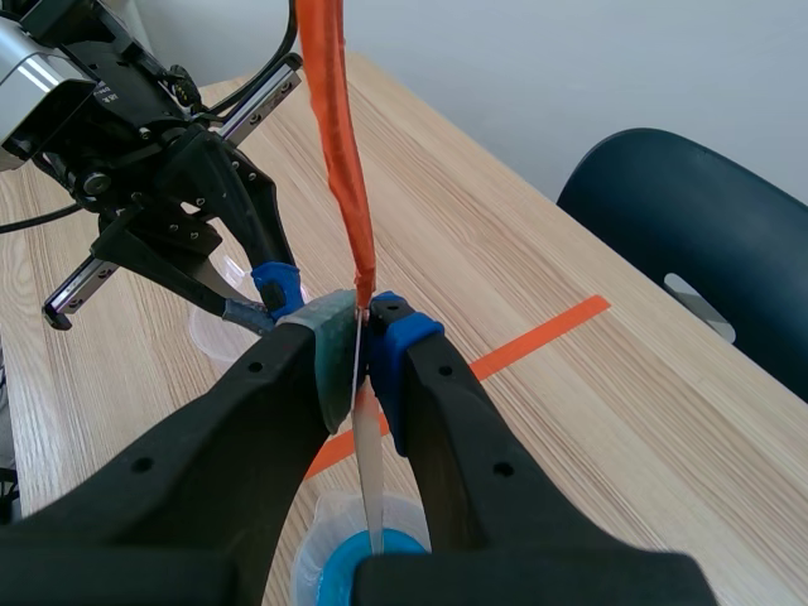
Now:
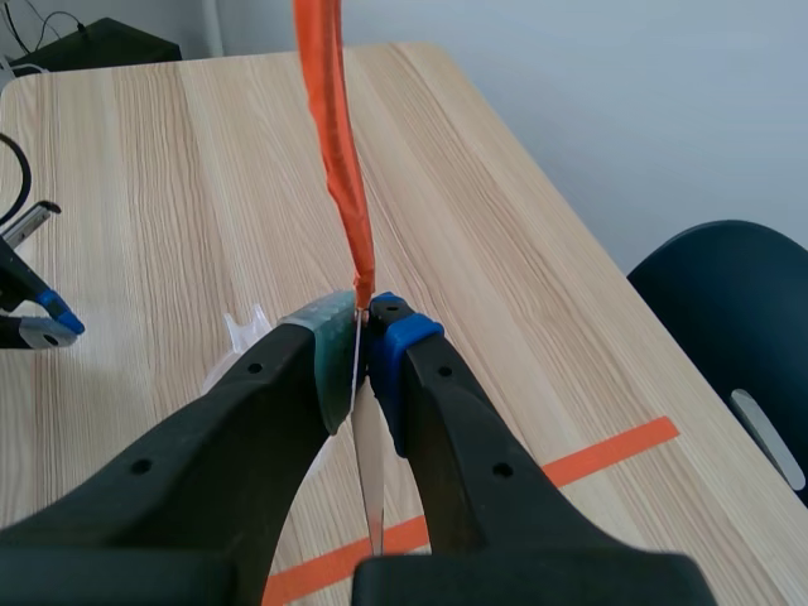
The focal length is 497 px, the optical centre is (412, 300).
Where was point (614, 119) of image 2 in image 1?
[524, 84]
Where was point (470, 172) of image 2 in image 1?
[399, 143]
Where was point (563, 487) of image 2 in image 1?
[516, 363]
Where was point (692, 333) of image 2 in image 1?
[617, 235]
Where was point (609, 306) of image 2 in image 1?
[535, 221]
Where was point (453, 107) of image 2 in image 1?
[377, 96]
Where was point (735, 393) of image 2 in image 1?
[668, 275]
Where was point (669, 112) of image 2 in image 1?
[568, 66]
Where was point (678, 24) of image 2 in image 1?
out of view
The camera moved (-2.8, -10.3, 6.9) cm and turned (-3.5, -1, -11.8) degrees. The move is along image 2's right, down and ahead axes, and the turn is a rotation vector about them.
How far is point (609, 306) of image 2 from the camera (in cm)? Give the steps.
Same point in image 1: (535, 221)
Lens distortion: small
Without the rotation = (535, 221) rotated by (3.5, 1, 11.8) degrees = (562, 218)
Disparity in y = 218 - 306 = -88 px
Pixels from centre = 218 - 300 = -82 px
Depth = (focal length * move down - pixels from centre * move ahead) / disparity = (497 * (-10.3) - (-82) * 6.9) / (-88) = (-5119.1 - (-565.8)) / (-88) = -4553.3 / (-88) = 51.7 cm
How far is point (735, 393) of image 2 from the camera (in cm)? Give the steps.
Same point in image 1: (668, 275)
Lens distortion: small
Without the rotation = (668, 275) rotated by (3.5, 1, 11.8) degrees = (682, 299)
Disparity in y = 299 - 393 = -94 px
Pixels from centre = 299 - 300 = -1 px
Depth = (focal length * move down - pixels from centre * move ahead) / disparity = (497 * (-10.3) - (-1) * 6.9) / (-94) = (-5119.1 - (-6.9)) / (-94) = -5112.2 / (-94) = 54.4 cm
